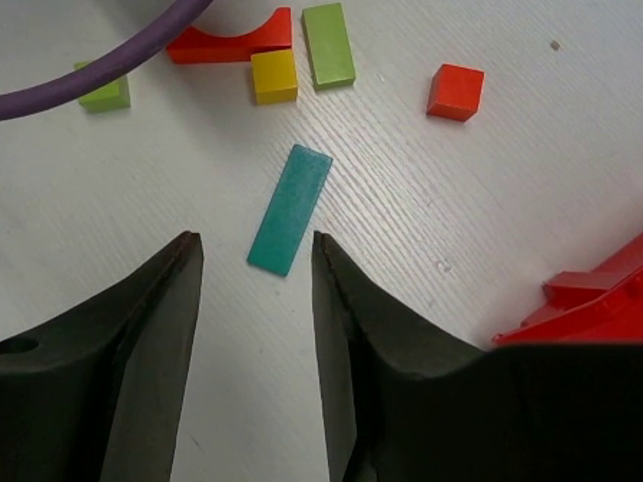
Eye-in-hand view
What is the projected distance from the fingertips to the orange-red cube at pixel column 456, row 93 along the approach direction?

165 mm

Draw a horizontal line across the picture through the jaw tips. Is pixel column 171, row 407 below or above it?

Below

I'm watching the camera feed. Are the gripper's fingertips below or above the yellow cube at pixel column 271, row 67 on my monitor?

Below

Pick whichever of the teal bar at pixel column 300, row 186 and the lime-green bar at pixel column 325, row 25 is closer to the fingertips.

The teal bar

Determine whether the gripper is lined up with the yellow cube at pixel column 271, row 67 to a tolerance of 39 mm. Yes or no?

No

